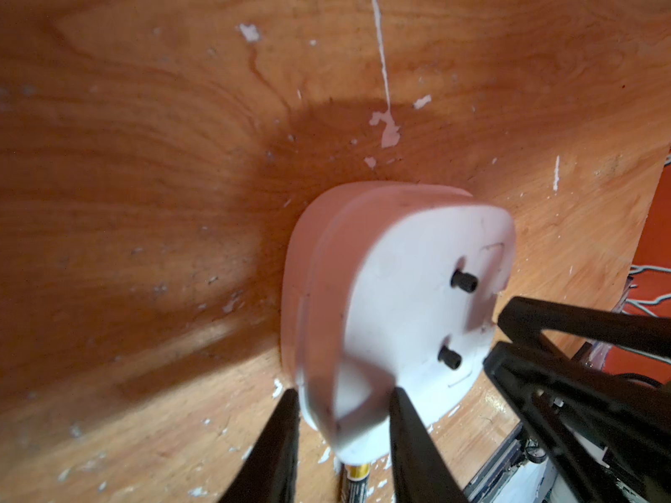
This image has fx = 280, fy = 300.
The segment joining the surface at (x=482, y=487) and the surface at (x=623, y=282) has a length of 41.8 cm.
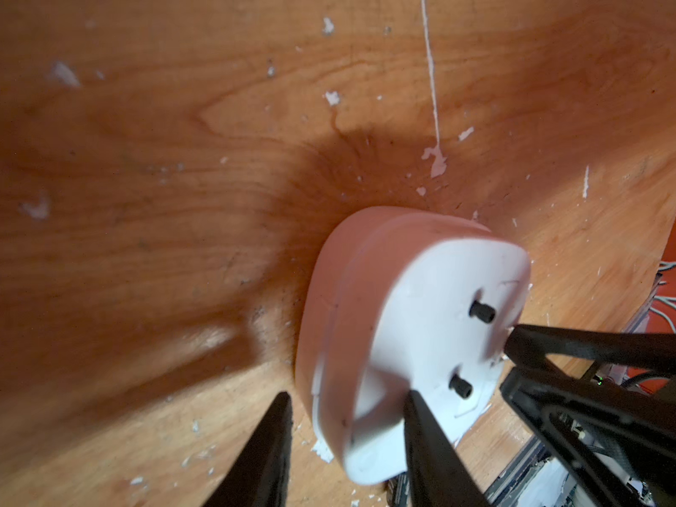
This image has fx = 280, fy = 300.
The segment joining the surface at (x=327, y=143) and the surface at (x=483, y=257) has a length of 6.6 cm.
